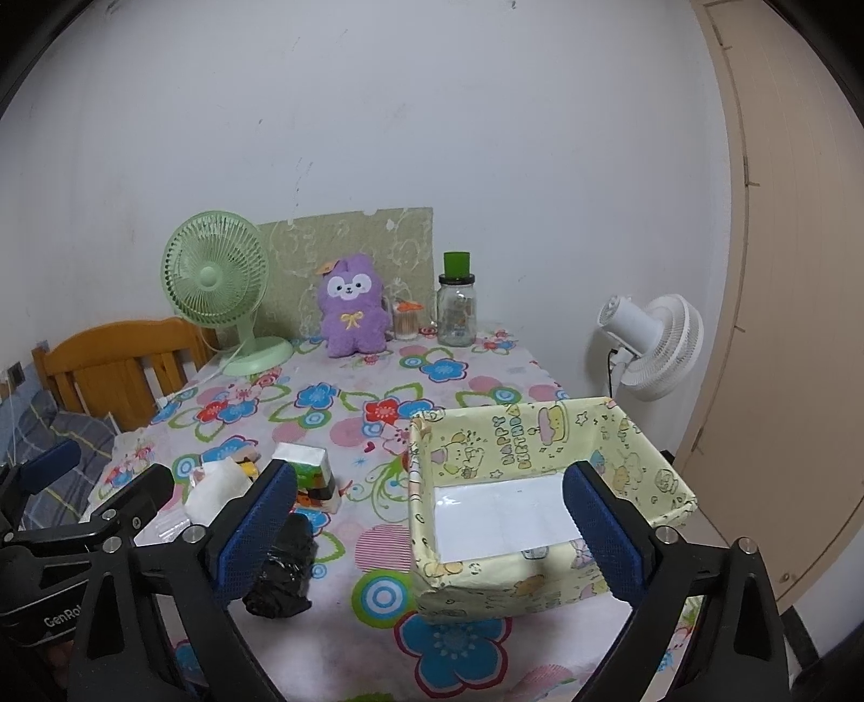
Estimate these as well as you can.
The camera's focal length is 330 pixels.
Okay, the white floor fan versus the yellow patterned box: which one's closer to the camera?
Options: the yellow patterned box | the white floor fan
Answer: the yellow patterned box
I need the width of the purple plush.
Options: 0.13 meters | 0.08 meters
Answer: 0.13 meters
